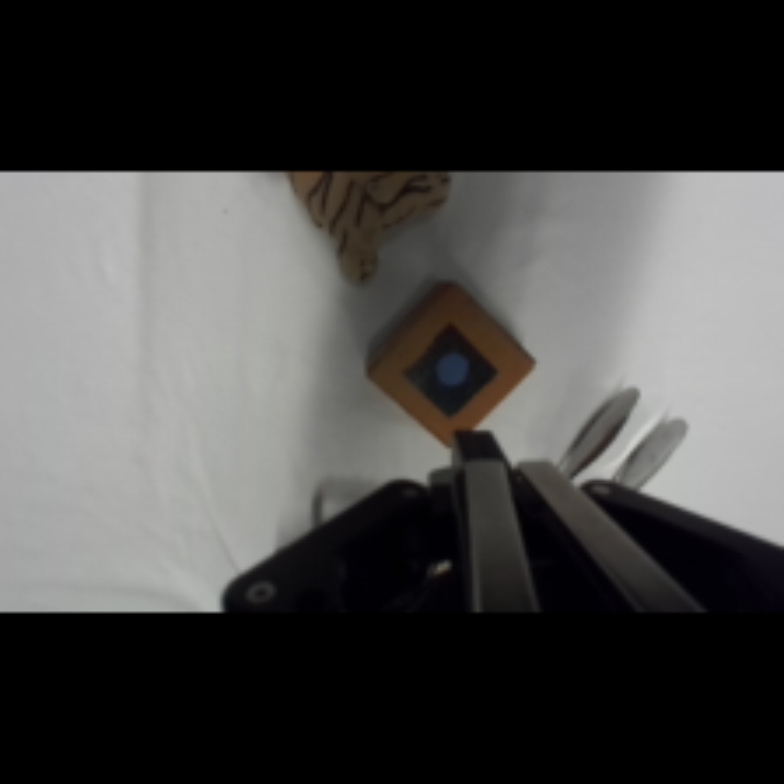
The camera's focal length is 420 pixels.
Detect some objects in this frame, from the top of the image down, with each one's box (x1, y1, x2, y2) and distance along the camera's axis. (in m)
1. tiger plush toy: [290, 172, 452, 284], 0.238 m
2. orange wooden box: [368, 284, 536, 448], 0.304 m
3. silver metal spoon: [560, 388, 640, 480], 0.369 m
4. silver metal spoon: [612, 420, 690, 490], 0.379 m

